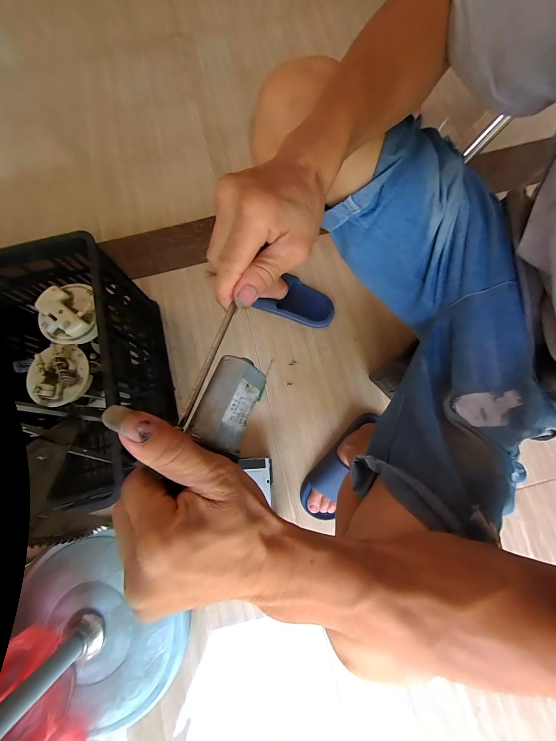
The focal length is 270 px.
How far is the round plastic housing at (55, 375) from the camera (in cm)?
49.2
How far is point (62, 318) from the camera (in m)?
0.473
